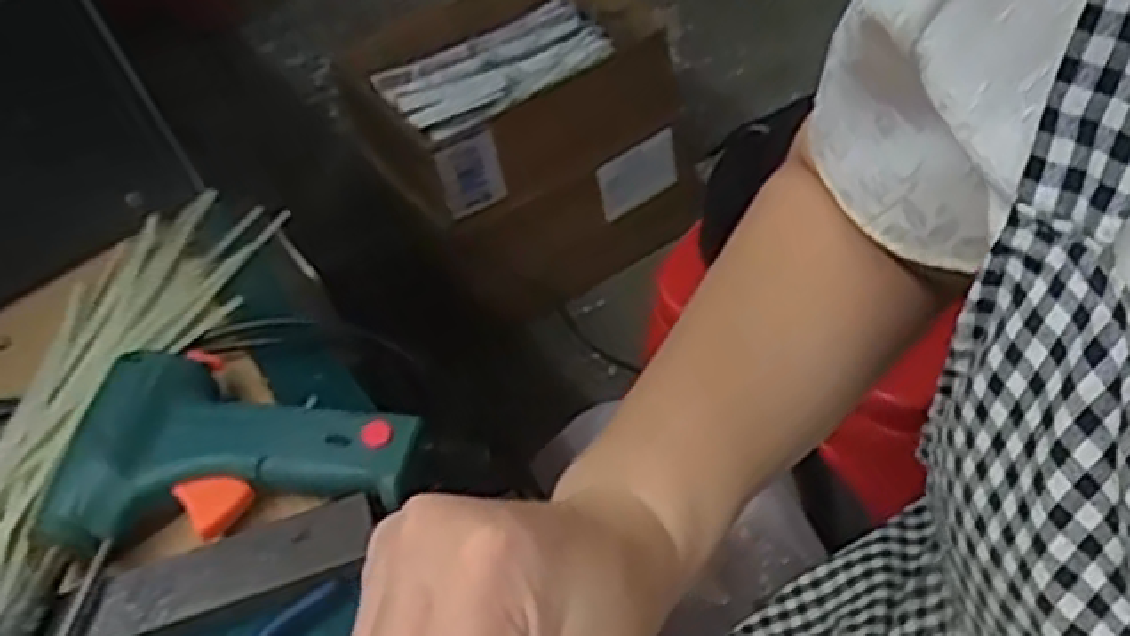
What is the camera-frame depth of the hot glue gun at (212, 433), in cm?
44.0
